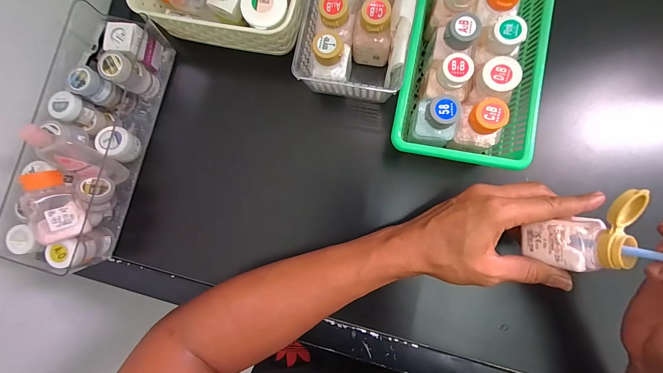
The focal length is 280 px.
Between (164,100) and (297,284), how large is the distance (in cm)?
30.3

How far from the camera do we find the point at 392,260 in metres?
0.26

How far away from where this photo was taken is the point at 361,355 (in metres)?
0.32

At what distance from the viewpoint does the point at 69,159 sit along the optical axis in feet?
0.99

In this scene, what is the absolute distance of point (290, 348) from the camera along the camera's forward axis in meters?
0.45

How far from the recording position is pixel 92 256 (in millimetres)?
324

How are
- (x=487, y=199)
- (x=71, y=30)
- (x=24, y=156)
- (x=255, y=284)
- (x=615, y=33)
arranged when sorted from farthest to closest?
1. (x=615, y=33)
2. (x=71, y=30)
3. (x=24, y=156)
4. (x=255, y=284)
5. (x=487, y=199)

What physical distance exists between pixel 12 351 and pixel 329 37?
60.5 centimetres

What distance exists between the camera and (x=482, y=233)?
24.2cm

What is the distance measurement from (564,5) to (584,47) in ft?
0.24

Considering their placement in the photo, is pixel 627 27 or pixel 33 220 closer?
pixel 33 220

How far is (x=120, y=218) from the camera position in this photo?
1.171 ft

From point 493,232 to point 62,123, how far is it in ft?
1.53

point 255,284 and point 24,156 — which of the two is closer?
point 255,284

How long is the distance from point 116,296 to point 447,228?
0.69 metres

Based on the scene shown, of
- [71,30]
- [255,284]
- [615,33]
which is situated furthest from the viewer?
[615,33]

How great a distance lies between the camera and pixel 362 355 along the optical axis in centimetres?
31.7

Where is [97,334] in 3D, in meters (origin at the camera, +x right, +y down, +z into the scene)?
(-0.471, 0.298, 0.564)

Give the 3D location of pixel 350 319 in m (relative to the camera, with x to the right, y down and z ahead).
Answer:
(0.033, 0.231, 0.488)

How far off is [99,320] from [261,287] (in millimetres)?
528

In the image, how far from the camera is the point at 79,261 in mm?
306

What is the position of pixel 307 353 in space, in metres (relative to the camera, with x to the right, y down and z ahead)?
(-0.038, 0.260, 0.438)

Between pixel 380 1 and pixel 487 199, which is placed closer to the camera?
pixel 487 199
